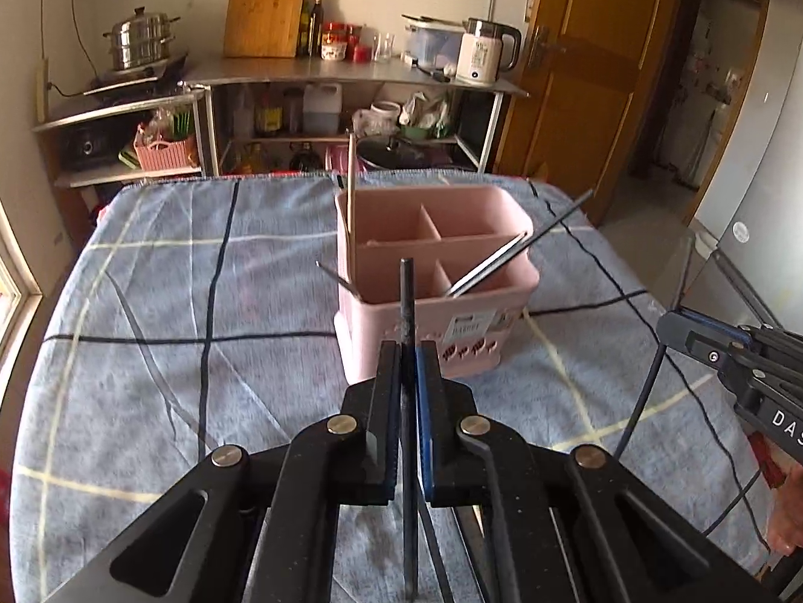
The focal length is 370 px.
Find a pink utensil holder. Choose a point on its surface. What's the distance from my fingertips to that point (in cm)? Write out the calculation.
Where the fingertips would meet: at (409, 352), depth ≈ 13.1 cm
Pink utensil holder: at (390, 221), depth ≈ 30.3 cm
Forward = object depth - fingertip depth = 30.3 - 13.1 = 17.2 cm
Right of the fingertips ≈ -1.6 cm
Down from the fingertips ≈ -6.3 cm
Straight-line distance = √(forward² + right² + down²) = √(17.2² + (-1.6)² + (-6.3)²) = 18.4 cm
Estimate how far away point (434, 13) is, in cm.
136.6
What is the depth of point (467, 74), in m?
1.171
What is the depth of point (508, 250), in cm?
23.6
